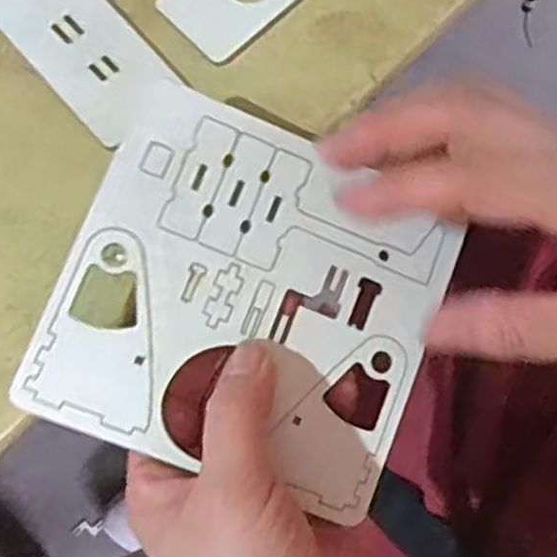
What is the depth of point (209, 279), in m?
0.310
